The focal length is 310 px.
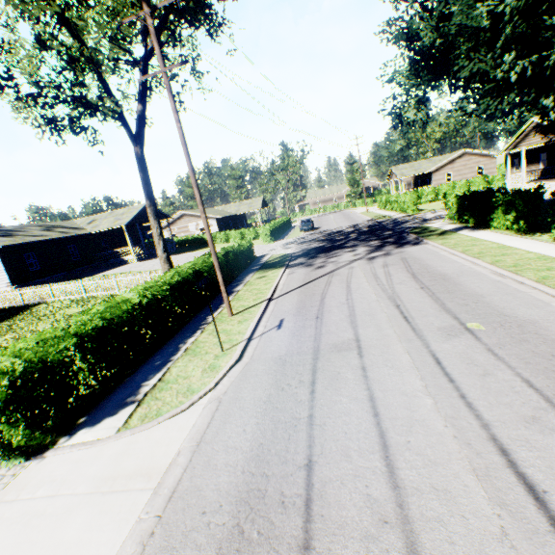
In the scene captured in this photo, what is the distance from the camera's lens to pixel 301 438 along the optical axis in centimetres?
521

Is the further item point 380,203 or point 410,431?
point 380,203

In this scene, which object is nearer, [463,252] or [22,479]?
[22,479]

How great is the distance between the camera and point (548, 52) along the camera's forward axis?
25.4ft

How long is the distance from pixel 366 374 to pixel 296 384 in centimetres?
157

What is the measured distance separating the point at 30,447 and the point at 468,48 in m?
17.9

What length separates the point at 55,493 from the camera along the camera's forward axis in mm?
5265

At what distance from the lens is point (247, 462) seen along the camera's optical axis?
497cm

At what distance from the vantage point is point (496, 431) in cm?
443

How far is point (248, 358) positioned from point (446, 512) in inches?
234

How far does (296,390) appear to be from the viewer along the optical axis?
261 inches

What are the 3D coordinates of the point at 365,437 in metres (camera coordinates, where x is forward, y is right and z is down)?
(4.90, 1.44, 2.61)

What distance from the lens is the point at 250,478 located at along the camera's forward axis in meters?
4.66

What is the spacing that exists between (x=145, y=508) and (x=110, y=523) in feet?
1.56

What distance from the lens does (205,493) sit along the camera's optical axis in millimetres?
4569

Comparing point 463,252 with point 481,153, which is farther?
point 481,153

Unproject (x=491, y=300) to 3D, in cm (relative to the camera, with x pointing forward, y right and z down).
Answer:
(880, 630, 67)

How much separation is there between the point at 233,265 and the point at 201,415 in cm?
1493

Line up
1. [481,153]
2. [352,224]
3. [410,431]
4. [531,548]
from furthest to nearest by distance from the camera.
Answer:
[481,153], [352,224], [410,431], [531,548]

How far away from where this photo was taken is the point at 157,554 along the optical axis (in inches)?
152

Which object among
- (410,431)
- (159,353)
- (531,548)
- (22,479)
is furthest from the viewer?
(159,353)

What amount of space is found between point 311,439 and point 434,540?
219 centimetres

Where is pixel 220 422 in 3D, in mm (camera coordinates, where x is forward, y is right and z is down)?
(6159, -1139, 2915)
